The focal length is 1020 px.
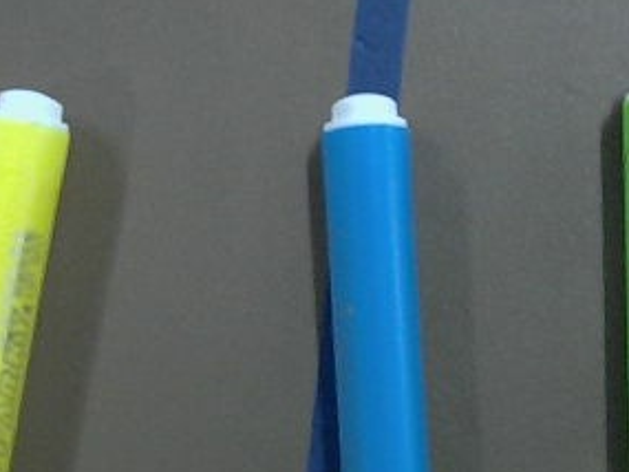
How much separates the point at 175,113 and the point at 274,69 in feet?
0.067

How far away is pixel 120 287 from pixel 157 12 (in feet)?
0.172

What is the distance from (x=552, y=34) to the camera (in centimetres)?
18.8

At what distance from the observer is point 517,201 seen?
187 mm

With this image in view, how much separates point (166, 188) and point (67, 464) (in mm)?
53

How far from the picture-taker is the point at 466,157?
187 millimetres

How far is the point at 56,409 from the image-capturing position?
0.190 metres

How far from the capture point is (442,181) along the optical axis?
18.7 cm

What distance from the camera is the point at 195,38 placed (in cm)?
19.2

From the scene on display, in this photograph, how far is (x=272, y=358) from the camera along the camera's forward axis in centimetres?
18.8

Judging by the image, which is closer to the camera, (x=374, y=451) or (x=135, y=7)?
(x=374, y=451)

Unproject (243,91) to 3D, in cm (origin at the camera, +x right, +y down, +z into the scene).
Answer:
(-1.3, -2.7, 19.1)

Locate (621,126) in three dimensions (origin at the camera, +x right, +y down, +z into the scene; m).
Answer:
(0.057, -0.020, 0.186)

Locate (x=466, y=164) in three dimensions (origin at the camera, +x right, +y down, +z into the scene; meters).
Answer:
(0.028, -0.013, 0.187)

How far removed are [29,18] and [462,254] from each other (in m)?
0.093

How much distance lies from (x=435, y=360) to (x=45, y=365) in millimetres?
72

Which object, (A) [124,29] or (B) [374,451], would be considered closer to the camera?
(B) [374,451]

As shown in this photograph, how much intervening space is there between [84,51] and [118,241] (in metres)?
0.037

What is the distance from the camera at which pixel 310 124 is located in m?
0.189

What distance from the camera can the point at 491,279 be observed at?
0.611ft
